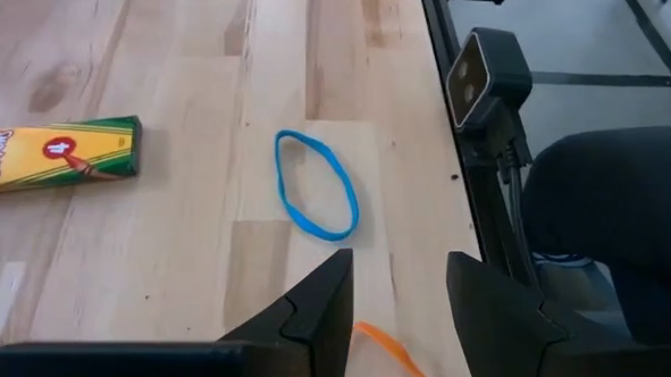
(1) To get my fingers lined up with the yellow-and-green crayon packet, which way and how far do I move sideways, in mm?
Solution: Left: 161 mm
(2) how far till the fingertips are even with the yellow-and-green crayon packet
(Unit: mm)
Solution: 93 mm
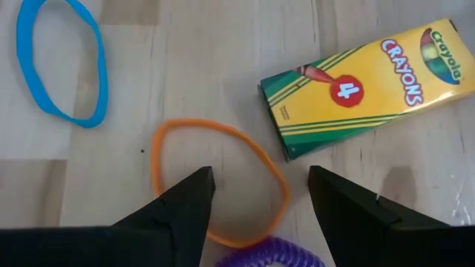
(3) To get my fingers lined up with the yellow crayon box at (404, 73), which way and how far do I move sideways, in mm?
Solution: Right: 62 mm
(4) how far till the fingertips are even with the yellow crayon box
(Unit: mm)
Solution: 14 mm
